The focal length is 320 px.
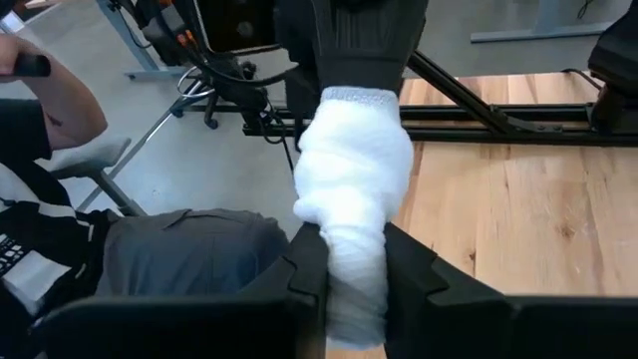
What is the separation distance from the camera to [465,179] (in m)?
0.488

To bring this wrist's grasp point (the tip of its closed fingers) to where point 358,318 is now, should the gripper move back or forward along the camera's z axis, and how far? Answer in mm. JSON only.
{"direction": "back", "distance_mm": 29}

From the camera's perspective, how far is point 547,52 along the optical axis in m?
1.643

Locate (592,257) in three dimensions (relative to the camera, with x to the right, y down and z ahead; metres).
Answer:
(0.318, 0.093, 0.371)

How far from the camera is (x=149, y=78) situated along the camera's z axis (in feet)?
9.498

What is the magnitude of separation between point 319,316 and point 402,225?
424 mm

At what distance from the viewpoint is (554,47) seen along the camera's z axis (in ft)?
5.412

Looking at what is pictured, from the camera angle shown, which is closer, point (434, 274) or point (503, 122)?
point (434, 274)

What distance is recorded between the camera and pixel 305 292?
5.9 centimetres

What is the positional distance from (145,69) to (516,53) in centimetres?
275.5

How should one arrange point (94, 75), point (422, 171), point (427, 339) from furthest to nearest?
point (94, 75) > point (422, 171) > point (427, 339)

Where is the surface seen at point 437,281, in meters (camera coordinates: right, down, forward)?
(0.023, 0.020, 0.063)

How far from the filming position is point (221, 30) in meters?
0.169

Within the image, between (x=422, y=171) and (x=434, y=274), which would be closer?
(x=434, y=274)

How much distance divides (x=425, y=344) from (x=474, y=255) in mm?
398

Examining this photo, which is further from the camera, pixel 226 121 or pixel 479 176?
pixel 226 121

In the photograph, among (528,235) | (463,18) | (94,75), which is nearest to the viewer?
(528,235)

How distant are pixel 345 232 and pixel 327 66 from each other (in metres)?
0.062

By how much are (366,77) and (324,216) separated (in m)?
0.054

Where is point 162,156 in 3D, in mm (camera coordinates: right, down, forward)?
(-986, -135, 2045)

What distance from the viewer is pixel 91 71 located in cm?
341.1

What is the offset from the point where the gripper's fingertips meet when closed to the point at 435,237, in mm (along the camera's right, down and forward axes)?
(149, 64, 332)

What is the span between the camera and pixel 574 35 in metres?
1.667

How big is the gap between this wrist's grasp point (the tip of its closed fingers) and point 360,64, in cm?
5.9

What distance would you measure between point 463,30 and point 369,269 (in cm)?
229.6

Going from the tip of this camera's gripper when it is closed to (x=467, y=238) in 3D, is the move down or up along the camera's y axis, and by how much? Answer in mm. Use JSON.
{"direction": "down", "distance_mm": 63}

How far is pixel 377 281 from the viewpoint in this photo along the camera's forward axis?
81mm
